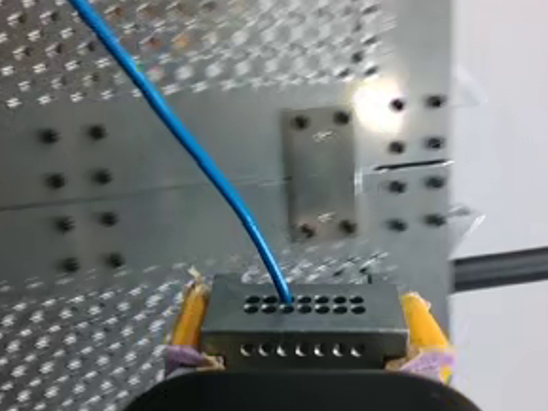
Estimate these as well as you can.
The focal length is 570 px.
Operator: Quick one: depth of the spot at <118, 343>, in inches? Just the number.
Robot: 16.9
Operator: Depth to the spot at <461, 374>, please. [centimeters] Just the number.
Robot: 49.1
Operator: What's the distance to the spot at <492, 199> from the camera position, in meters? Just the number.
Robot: 0.473
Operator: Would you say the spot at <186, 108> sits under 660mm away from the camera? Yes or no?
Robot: yes
